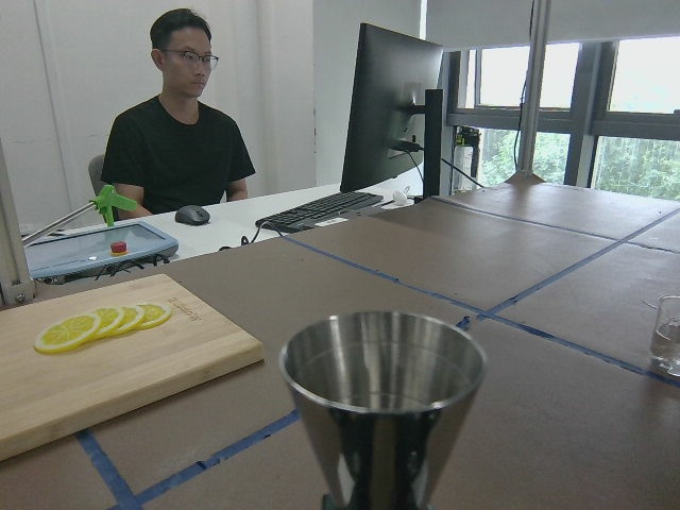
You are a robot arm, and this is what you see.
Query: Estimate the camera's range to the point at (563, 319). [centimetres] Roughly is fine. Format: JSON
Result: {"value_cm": 54}
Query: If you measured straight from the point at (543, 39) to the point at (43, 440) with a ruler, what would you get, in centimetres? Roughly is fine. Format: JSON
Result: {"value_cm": 128}
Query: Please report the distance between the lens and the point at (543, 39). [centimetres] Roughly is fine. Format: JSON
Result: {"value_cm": 119}
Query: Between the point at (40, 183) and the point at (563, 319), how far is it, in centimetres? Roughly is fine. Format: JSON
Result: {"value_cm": 239}
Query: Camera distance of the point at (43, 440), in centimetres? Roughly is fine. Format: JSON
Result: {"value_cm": 35}
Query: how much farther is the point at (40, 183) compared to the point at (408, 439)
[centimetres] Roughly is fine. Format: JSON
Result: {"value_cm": 208}
